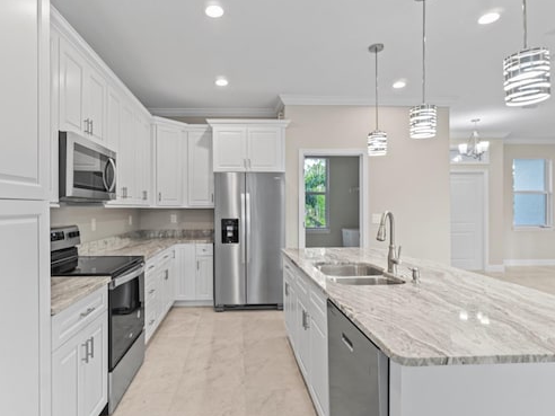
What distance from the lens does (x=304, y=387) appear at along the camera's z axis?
2.49m

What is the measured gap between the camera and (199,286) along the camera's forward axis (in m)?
4.51

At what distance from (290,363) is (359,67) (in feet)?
10.00

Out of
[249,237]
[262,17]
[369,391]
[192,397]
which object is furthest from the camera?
[249,237]

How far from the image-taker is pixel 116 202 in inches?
124

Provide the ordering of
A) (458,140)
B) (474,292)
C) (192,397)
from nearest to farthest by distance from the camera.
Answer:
(474,292)
(192,397)
(458,140)

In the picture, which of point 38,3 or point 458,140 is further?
point 458,140

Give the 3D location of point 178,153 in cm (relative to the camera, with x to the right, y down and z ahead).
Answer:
(-138, -75, 470)

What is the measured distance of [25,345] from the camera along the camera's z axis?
3.94 feet

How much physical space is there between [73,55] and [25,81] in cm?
133

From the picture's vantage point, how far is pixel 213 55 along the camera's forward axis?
11.1 feet

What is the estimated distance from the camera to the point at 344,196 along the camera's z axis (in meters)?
7.31

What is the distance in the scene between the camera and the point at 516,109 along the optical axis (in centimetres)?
574

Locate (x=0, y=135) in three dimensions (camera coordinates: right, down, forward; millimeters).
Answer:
(-927, -242, 1084)

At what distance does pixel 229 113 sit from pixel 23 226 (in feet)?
14.0

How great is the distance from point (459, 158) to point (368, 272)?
5.65 m

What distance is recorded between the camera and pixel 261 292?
4413 millimetres

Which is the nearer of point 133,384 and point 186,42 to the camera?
point 133,384

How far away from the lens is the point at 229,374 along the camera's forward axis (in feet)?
8.69

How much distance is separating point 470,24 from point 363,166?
6.90 feet

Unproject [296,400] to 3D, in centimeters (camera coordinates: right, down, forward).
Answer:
(12, 131, 231)

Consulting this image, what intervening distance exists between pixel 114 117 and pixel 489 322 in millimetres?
3218

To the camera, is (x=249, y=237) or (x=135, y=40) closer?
(x=135, y=40)
